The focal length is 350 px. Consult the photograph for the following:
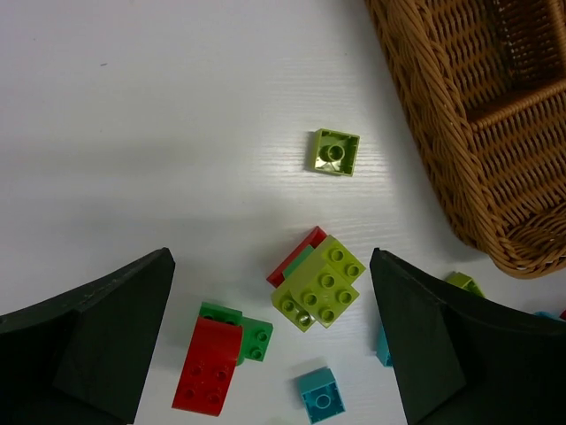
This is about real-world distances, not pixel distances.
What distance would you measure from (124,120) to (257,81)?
10.6 cm

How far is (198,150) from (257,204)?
6.3 centimetres

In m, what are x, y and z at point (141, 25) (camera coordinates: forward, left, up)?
(0.255, 0.107, 0.139)

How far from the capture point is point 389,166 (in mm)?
295

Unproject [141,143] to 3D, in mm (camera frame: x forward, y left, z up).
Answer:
(265, 111, 53)

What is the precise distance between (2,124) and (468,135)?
33.3cm

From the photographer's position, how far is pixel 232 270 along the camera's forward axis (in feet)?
0.941

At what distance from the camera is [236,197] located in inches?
11.02

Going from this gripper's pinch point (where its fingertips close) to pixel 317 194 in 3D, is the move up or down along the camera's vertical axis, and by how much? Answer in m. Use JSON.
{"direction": "up", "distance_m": 0.034}

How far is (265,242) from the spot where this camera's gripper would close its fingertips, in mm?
139

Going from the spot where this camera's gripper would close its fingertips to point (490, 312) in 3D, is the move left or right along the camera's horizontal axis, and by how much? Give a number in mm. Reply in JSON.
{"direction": "right", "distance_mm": 53}

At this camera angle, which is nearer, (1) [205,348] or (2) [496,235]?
(1) [205,348]

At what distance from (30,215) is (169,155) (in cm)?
11.4

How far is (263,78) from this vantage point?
0.271 metres

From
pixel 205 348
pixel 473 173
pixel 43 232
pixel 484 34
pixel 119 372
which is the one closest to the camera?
pixel 119 372

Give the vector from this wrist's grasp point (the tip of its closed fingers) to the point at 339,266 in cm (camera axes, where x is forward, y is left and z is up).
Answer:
(8.7, -4.3, -1.8)

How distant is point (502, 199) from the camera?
30.4 centimetres

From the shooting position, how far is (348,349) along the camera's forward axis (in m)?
0.311

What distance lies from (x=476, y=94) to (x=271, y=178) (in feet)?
0.617

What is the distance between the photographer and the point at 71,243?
267 millimetres

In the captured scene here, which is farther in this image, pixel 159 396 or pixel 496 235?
pixel 159 396

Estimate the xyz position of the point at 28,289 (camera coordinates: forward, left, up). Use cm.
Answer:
(26.6, 20.0, -5.9)

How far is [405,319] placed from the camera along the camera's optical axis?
10.9cm

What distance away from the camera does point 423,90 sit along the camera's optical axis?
0.249 meters

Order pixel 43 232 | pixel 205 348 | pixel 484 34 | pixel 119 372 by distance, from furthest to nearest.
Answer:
pixel 484 34 → pixel 43 232 → pixel 205 348 → pixel 119 372

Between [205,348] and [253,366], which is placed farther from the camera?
[253,366]

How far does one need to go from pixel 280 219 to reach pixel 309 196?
0.030 metres
